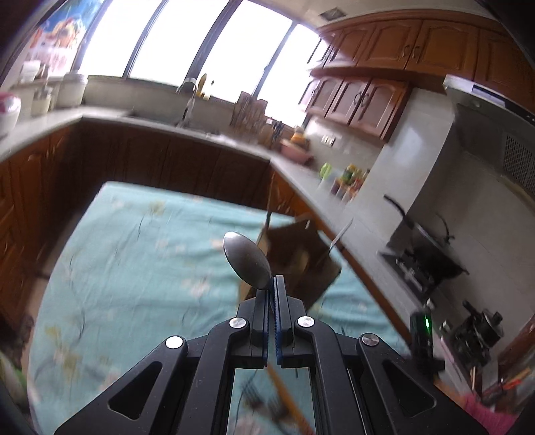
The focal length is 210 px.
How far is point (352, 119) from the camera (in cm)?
113.5
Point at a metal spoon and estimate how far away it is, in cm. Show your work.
Pixel: (246, 260)
Edge pixels: (228, 232), (267, 289)
Size in the image = sqrt((267 - 228)^2 + (289 - 232)^2) = 69 px
Real size ≈ 4.0 cm
Distance = focal length * real size / size in the image = 210 * 4.0 / 69 = 12.2 cm
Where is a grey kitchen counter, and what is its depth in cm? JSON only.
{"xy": [334, 214], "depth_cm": 94.7}
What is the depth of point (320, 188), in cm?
127.7
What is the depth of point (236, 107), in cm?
145.1
